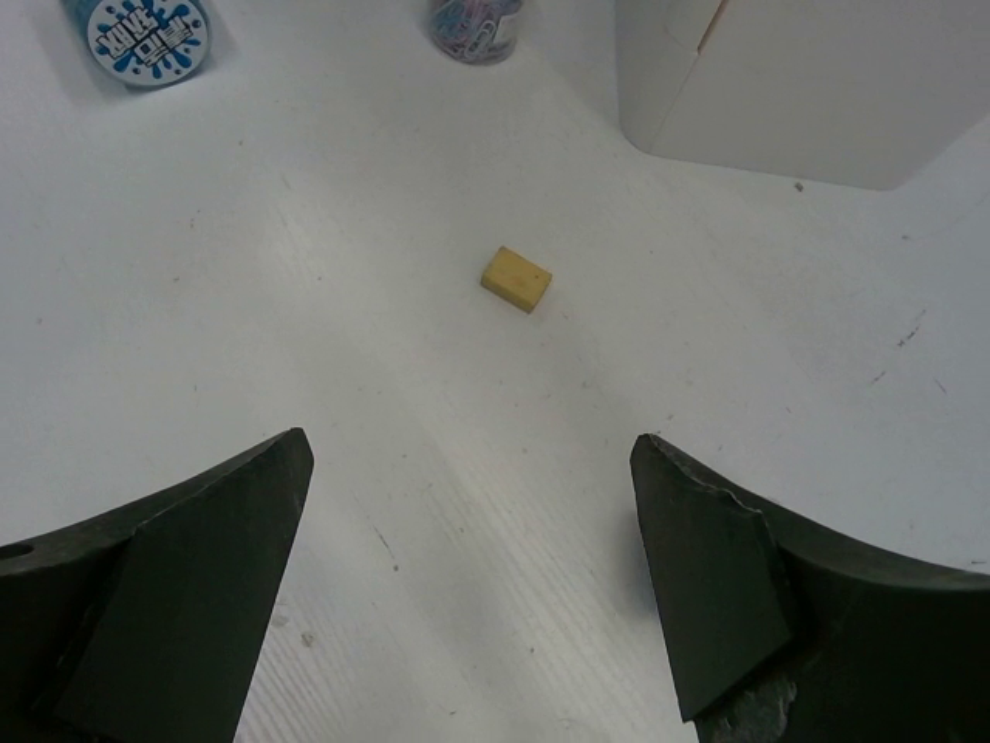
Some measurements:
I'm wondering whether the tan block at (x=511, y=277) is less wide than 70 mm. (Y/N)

Y

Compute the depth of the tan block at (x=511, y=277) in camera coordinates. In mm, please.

about 320 mm

